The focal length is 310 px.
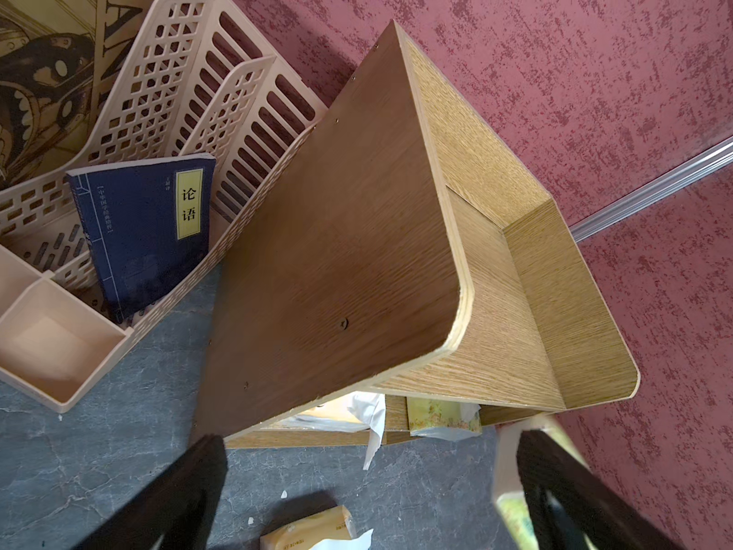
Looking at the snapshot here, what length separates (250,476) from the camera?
407 millimetres

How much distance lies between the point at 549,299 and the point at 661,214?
1.902ft

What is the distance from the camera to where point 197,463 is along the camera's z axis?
0.082 m

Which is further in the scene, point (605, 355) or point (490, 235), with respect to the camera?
point (490, 235)

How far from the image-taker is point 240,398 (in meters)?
0.289

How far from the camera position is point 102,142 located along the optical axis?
0.359 meters

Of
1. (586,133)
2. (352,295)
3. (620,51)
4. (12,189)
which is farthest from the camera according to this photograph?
(586,133)

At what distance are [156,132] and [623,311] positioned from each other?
0.982 m

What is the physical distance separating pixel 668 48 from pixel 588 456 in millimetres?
757

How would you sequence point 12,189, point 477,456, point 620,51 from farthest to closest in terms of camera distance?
point 477,456 → point 620,51 → point 12,189

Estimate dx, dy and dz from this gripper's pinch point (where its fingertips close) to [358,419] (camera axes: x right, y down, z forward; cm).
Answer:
(-0.9, 6.8, 17.6)

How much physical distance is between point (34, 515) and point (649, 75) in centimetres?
95.9

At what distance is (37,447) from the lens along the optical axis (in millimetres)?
303

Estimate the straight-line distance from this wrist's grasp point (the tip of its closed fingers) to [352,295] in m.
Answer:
0.105

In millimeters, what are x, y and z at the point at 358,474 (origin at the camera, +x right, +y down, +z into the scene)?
(-13, 304, 506)

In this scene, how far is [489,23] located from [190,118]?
44.6 centimetres

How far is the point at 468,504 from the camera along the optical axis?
63.2 cm

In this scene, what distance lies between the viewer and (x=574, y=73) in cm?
49.6

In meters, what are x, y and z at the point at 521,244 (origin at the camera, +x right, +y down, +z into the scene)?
(0.228, -0.041, 0.448)

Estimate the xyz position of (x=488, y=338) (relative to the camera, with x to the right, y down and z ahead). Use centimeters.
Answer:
(11.9, 5.8, 29.8)

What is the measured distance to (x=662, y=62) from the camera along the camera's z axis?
487 mm

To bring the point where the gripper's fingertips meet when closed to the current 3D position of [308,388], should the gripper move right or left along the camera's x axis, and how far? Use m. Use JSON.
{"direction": "left", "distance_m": 0.040}

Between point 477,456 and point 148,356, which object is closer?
point 148,356

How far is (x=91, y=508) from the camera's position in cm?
30.8

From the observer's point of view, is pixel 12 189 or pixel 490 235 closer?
pixel 12 189

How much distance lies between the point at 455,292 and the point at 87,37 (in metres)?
0.402

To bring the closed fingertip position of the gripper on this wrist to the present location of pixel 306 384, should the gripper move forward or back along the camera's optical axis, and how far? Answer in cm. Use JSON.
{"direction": "forward", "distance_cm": 11.2}
